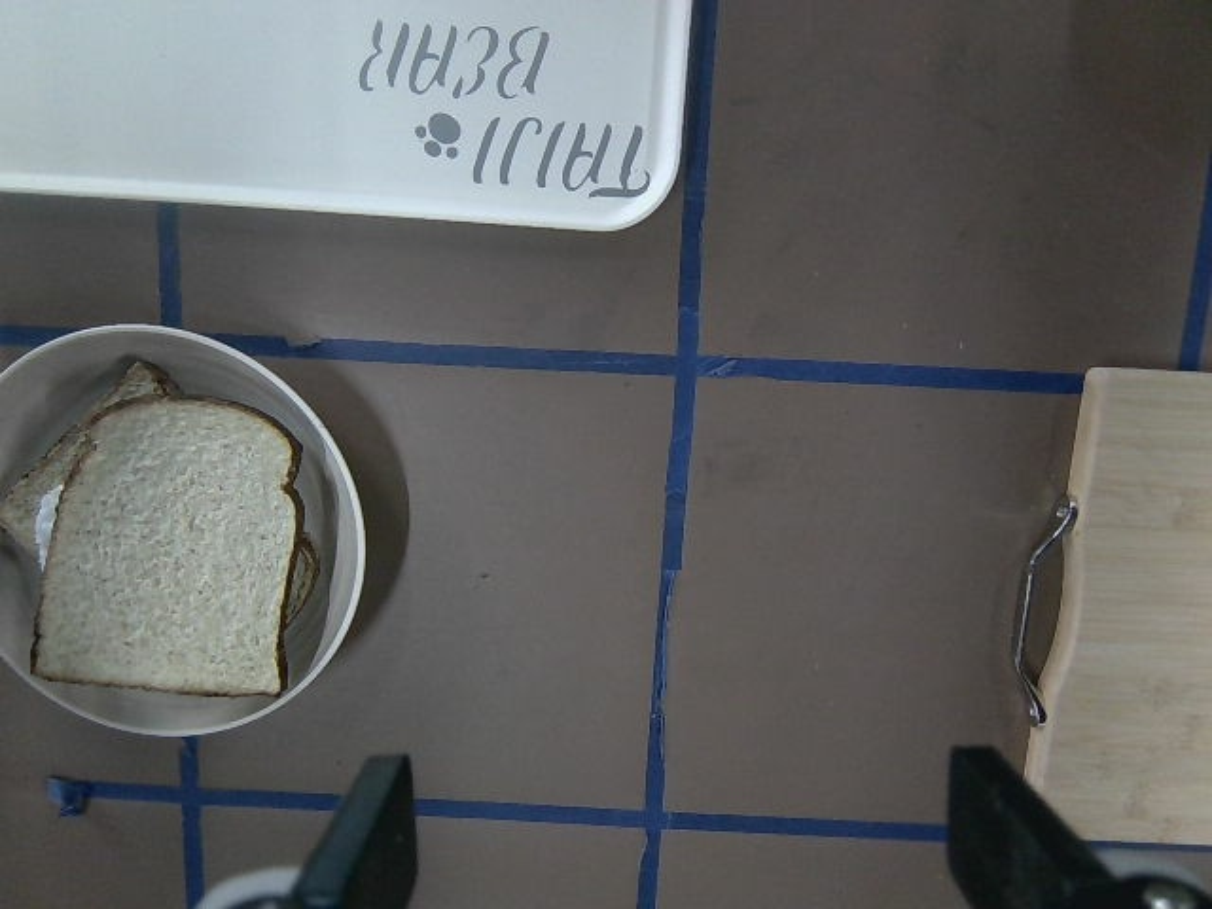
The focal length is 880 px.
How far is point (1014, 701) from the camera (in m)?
0.444
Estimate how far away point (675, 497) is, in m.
0.427
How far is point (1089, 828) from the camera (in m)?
0.441
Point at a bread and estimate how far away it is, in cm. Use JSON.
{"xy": [178, 525], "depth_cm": 39.2}
